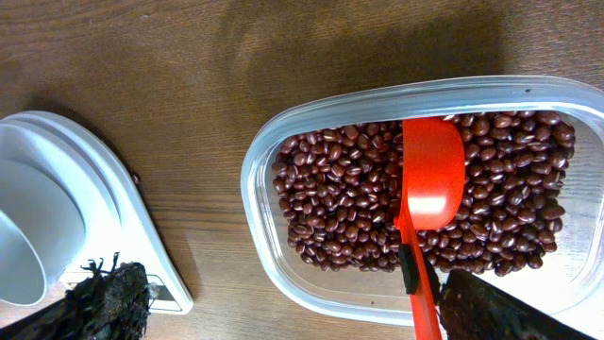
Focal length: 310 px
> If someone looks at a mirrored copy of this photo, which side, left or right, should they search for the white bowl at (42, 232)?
right
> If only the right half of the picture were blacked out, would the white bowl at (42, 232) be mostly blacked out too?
no
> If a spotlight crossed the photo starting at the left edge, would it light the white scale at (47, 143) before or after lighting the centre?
before
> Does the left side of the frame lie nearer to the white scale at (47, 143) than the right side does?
yes
